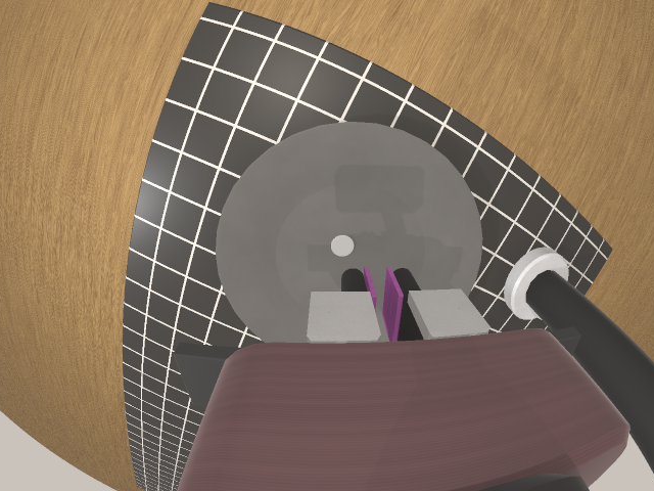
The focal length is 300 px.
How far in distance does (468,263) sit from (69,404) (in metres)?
2.666

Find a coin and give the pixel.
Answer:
[341,244]

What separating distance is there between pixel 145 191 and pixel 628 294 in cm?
209.3

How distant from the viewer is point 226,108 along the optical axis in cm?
23.3

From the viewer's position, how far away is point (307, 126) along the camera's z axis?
24.1 centimetres

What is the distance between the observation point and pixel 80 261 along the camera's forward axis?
979mm

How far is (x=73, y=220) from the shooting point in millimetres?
909

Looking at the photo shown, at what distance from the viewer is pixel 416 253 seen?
282 millimetres

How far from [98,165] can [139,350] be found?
0.856m

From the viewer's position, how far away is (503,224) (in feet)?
0.901

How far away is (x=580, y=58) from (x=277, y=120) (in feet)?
3.977

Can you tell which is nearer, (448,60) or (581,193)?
(448,60)

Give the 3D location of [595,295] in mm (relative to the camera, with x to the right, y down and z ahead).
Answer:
(1335, 248, 1062)

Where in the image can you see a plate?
[353, 199]

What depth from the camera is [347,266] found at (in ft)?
0.943

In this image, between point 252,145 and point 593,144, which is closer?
point 252,145

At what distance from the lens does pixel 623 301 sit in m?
1.092

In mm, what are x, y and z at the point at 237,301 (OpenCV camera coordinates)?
(-88, 55, 283)

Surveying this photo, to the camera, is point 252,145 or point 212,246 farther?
point 212,246
